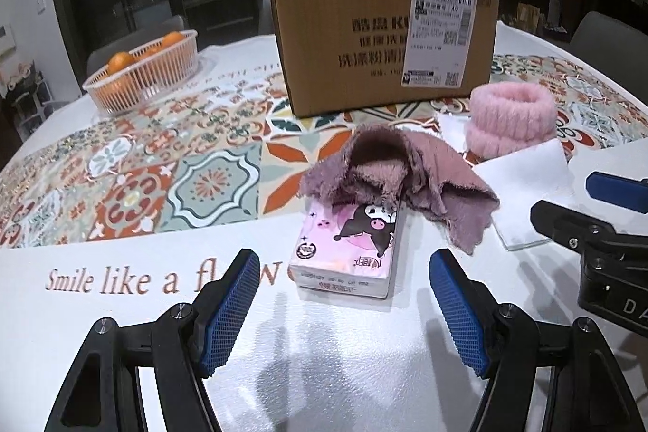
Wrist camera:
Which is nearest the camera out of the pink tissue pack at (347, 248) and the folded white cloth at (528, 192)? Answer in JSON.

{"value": "pink tissue pack"}

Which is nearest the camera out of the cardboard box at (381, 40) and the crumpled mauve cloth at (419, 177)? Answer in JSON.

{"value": "crumpled mauve cloth"}

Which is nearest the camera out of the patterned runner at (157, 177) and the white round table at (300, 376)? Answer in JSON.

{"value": "white round table"}

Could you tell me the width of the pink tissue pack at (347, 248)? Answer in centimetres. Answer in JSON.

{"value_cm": 5.1}

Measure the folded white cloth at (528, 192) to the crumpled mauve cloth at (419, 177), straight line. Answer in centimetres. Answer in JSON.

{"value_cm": 9.4}

